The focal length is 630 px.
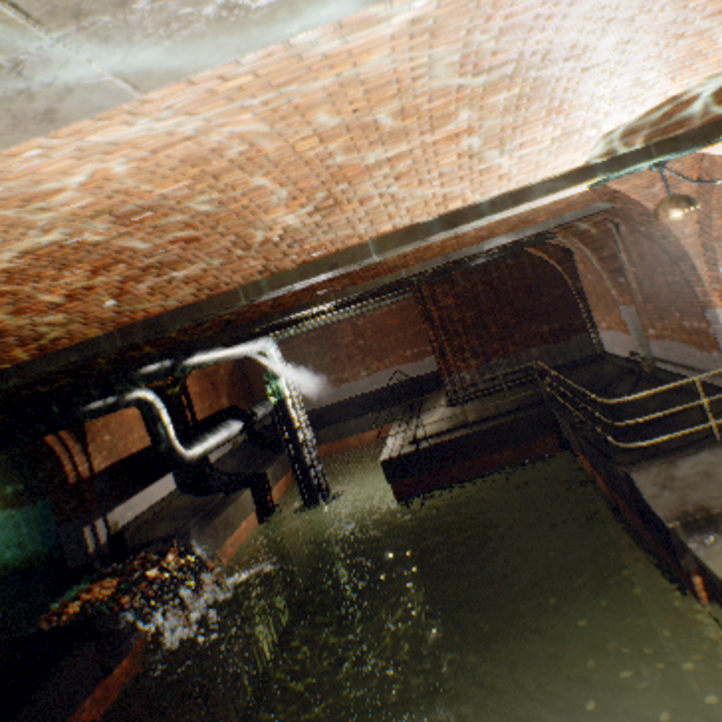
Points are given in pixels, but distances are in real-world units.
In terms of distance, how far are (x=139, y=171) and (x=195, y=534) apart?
1514 centimetres

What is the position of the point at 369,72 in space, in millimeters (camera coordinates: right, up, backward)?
(38, 1212, -2506)

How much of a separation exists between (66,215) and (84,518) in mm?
15067

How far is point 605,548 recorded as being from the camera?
1757 centimetres

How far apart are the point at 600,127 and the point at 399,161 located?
1.65 meters

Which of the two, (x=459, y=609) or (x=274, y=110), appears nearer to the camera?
(x=274, y=110)

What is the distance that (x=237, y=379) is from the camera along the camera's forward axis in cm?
2977

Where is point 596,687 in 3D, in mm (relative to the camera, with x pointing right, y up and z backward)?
(4942, -6704, -14548)

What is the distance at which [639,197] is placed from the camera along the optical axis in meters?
9.17

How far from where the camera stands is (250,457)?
26.4 meters

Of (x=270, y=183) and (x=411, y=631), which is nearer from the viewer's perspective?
(x=270, y=183)

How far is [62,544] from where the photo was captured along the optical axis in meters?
17.3

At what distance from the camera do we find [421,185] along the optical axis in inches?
184

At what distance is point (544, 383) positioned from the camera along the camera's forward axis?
19.7m

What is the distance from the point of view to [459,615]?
60.6ft

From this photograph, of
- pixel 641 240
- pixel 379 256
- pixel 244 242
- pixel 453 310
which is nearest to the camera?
pixel 244 242

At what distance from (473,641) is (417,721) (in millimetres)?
2477

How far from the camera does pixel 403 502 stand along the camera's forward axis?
18.7 m

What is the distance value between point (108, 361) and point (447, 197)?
775 cm

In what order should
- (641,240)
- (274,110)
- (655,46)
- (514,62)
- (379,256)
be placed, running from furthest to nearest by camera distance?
(641,240) > (379,256) > (655,46) > (514,62) > (274,110)

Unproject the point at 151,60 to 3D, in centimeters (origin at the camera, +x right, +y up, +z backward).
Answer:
(-36, 52, -104)

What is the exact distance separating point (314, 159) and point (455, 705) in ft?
50.9

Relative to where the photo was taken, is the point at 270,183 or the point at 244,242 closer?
the point at 270,183
